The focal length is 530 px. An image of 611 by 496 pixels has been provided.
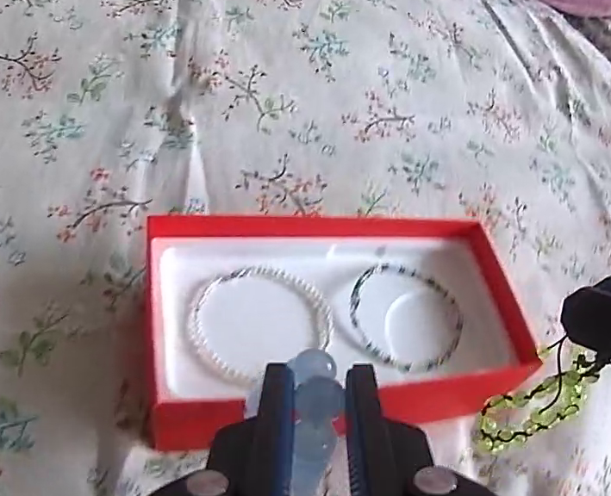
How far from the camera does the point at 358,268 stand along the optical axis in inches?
10.56

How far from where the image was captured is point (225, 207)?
31.4 cm

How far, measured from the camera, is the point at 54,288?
25.3cm

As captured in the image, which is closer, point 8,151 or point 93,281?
point 93,281

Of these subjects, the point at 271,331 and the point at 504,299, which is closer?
the point at 271,331

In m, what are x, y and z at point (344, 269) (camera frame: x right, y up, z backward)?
(0.019, -0.011, -0.266)

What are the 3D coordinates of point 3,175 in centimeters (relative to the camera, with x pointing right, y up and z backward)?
(-18.3, 4.4, -28.3)

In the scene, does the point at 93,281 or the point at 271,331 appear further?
the point at 93,281

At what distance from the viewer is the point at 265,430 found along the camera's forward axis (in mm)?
95

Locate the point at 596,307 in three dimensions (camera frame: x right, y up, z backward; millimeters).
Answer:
(90, -19, -146)

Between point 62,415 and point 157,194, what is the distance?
0.141 m

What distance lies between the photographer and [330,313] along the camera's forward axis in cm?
24.9

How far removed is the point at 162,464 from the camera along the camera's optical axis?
0.217 m

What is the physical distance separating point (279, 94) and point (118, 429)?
0.252 m

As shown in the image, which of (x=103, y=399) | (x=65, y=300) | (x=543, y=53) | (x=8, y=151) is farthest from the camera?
(x=543, y=53)

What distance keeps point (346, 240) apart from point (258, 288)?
55 millimetres

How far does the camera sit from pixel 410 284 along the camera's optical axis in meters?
0.271

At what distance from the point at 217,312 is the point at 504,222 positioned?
8.81 inches

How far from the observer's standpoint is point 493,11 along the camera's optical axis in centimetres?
50.8

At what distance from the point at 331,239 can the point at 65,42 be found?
25.2cm

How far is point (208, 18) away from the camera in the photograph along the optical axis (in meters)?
0.375

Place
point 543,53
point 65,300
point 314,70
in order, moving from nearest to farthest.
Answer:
point 65,300 < point 314,70 < point 543,53

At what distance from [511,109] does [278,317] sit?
1.036 feet
